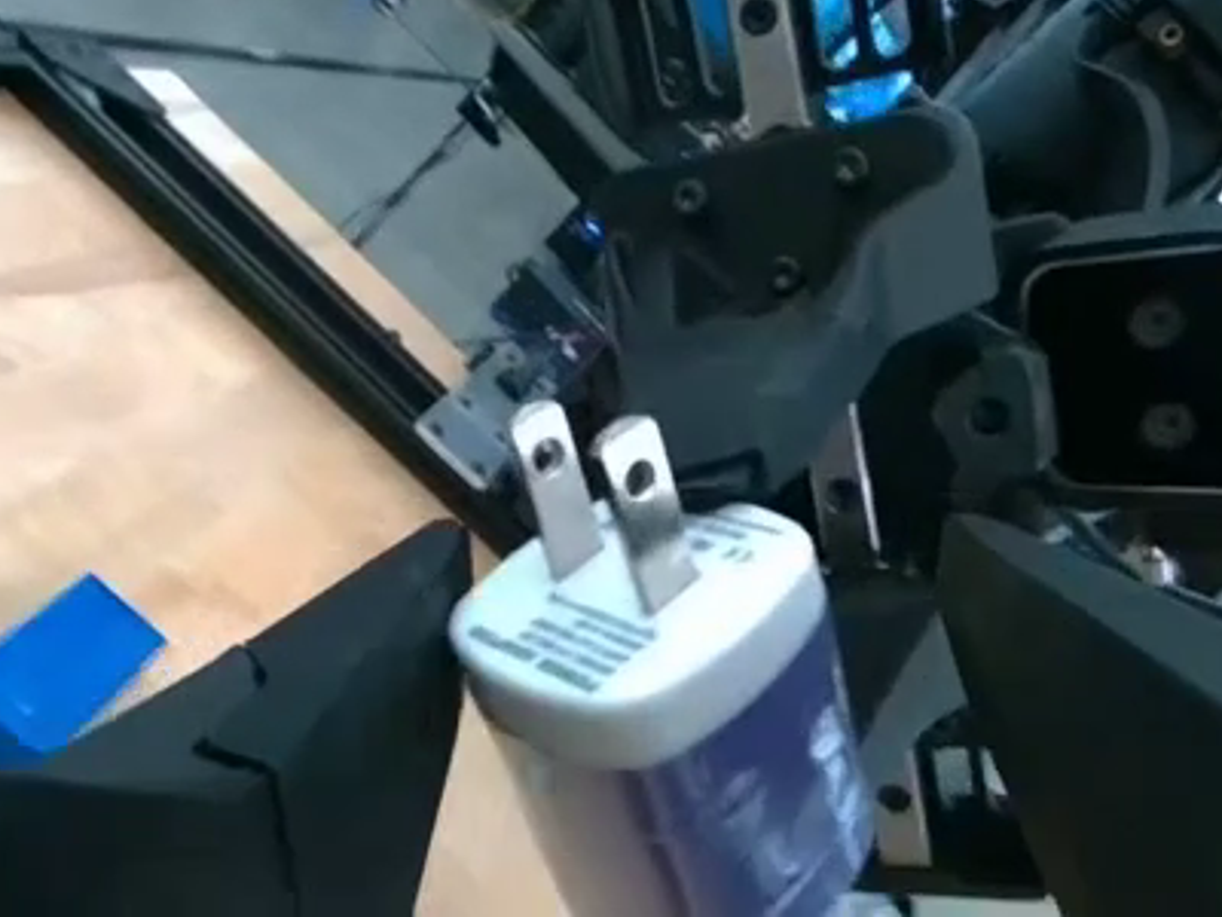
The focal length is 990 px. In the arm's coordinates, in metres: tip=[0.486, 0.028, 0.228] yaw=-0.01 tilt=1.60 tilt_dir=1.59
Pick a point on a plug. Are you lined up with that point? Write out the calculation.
Plug: at (652, 658)
Where the gripper would land if it went straight down: (704, 550)
Gap right in the image ≈ -0.008 m
Gap up in the image ≈ -0.028 m
Image right, in the arm's axes = (cos(yaw), sin(yaw)) = (cos(-0.01), sin(-0.01)) = (1.000, -0.010)
Image up, in the arm's axes = (-sin(yaw), cos(yaw)) = (0.010, 1.000)
Move = gap right × image right + gap up × image up = -0.008 × (1.000, -0.010) + (-0.028) × (0.010, 1.000) = (-0.008, -0.028) m
Goal = tip + move = (0.486, 0.028) + (-0.008, -0.028) = (0.478, 0.000) m
Distance to move = √((-0.008)² + (-0.028)²) = 0.029 m
Lined up (within 0.02 m)? 0.029 ≥ 0.02, so no
